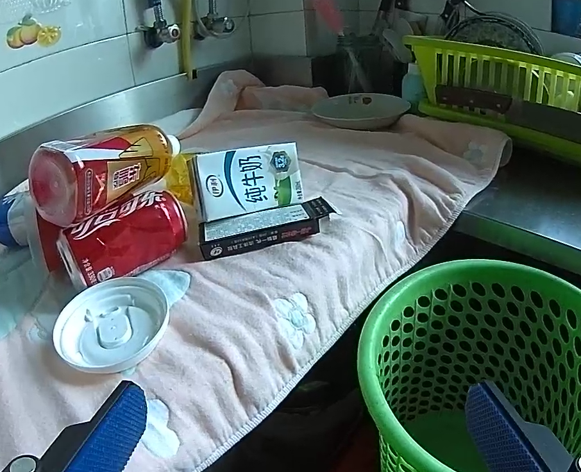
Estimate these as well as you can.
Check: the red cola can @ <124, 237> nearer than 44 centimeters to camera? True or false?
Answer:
true
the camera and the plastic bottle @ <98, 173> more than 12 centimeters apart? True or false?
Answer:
true
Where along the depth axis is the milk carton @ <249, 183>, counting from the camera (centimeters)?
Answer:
~37.8 centimeters
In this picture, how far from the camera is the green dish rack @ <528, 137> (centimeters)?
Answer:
~50.1 centimeters
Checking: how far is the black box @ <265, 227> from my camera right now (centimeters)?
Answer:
~35.4 centimeters
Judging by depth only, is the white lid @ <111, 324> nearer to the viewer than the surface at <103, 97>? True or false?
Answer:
true
